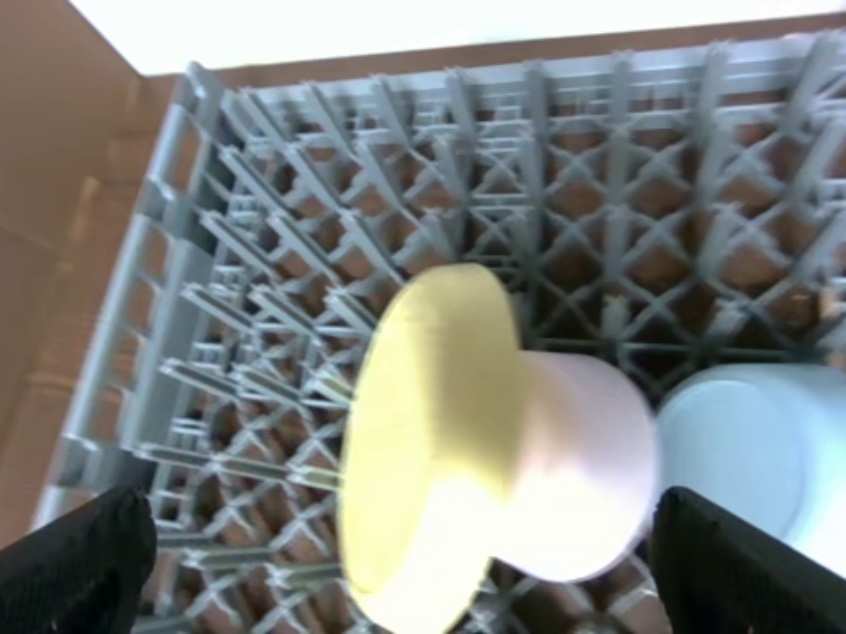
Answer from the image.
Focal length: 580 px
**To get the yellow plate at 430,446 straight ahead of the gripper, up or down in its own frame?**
down

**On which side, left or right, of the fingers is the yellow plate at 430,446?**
right

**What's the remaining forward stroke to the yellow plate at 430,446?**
4.4 in

